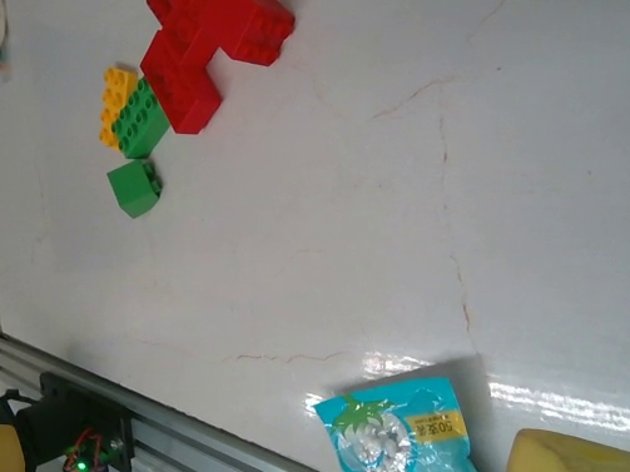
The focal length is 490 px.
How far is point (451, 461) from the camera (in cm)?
23.5
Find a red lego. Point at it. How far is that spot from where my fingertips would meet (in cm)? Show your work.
Where the fingertips would meet: pixel (265, 451), depth ≈ 9.4 cm
Red lego: pixel (187, 93), depth ≈ 31.8 cm
Forward = object depth - fingertip depth = 31.8 - 9.4 = 22.4 cm
Right of the fingertips ≈ -4.7 cm
Down from the fingertips ≈ -15.2 cm
Total distance = √(forward² + right² + down²) = √(22.4² + (-4.7)² + (-15.2)²) = 27.5 cm
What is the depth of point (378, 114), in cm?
25.1
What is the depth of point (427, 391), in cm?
24.1
